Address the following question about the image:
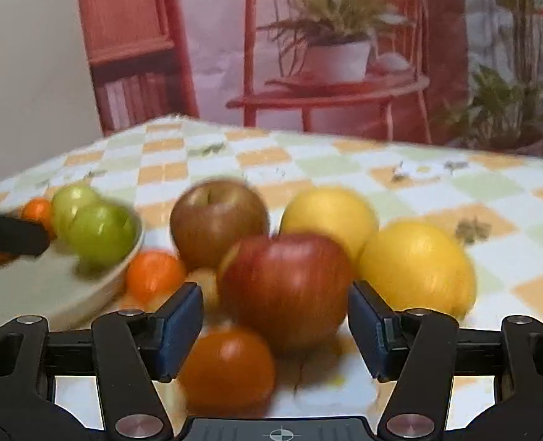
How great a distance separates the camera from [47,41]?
1.08 m

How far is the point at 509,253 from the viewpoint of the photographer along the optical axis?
0.27 m

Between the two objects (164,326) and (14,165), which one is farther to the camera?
(14,165)

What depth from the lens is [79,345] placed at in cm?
8.9

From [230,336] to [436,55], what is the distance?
0.96 m

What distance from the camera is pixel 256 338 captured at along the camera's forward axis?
0.19 metres

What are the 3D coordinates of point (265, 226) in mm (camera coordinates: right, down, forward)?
(-3, 4, 277)

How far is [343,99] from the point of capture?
97.4 centimetres

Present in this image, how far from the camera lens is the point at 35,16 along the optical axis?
1.04 meters

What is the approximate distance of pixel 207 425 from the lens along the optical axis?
2.32 inches

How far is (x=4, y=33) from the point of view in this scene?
1.04 metres

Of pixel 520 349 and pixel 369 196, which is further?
pixel 369 196

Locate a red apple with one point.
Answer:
(288, 292)

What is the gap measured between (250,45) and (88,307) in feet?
2.54

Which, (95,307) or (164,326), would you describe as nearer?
(164,326)

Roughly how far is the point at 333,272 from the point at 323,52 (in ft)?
2.69

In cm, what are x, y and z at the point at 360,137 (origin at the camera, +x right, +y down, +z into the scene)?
(20.1, -18.6, 101.8)

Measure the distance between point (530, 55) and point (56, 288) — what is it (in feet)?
3.81
